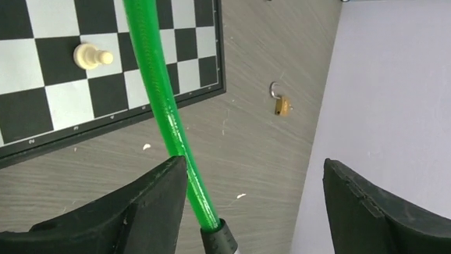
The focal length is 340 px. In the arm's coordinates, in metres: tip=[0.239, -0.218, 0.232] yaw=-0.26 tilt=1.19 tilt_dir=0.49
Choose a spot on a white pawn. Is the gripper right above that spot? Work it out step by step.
White pawn: pixel (90, 57)
Where the gripper would land: (16, 125)
Gap right in the image ≈ 0.052 m
Gap up in the image ≈ 0.048 m
Image right, in the arm's axes = (cos(yaw), sin(yaw)) = (cos(-0.26), sin(-0.26)) = (0.966, -0.257)
Image up, in the arm's axes = (-sin(yaw), cos(yaw)) = (0.257, 0.966)
Move = gap right × image right + gap up × image up = 0.052 × (0.966, -0.257) + 0.048 × (0.257, 0.966) = (0.063, 0.033) m
New position = tip + move = (0.239, -0.218) + (0.063, 0.033) = (0.302, -0.185) m
Length of the move = √(0.063² + 0.033²) = 0.071 m
Lined up (within 0.02 m)? 0.071 ≥ 0.02, so no
